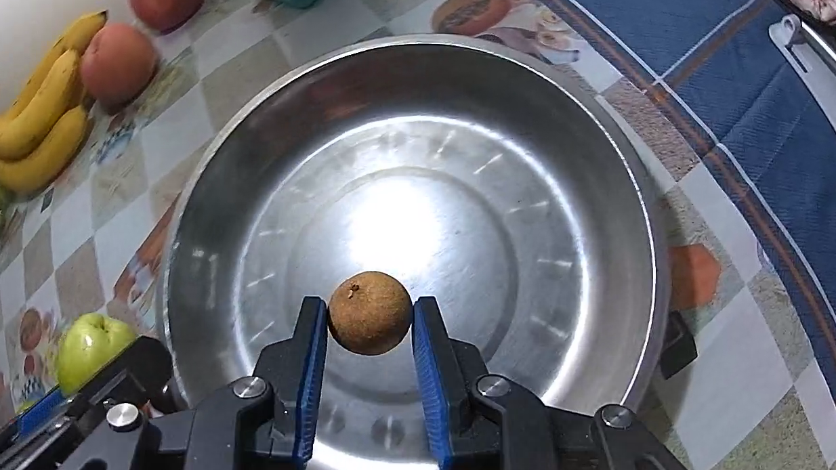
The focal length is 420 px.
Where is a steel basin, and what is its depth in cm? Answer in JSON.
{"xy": [624, 171], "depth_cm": 14.1}
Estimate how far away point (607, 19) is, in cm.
19.9
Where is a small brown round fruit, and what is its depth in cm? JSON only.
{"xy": [370, 322], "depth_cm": 11.0}
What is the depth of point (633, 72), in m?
0.182
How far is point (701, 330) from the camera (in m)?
0.130
